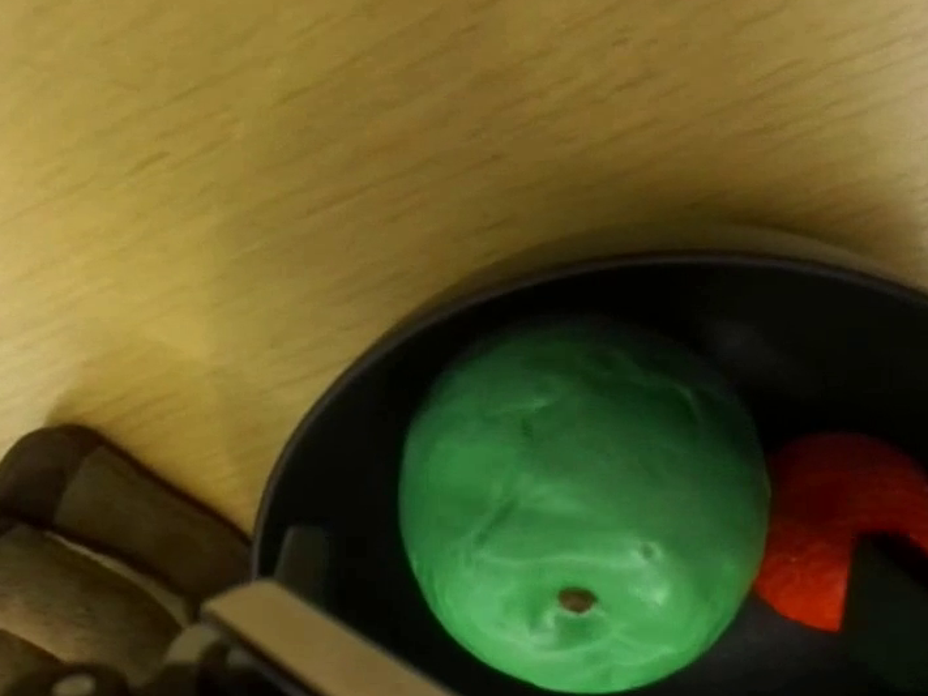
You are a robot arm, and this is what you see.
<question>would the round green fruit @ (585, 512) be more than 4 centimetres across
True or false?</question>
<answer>True.</answer>
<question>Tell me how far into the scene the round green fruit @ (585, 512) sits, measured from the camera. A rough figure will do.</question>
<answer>About 17 centimetres.</answer>
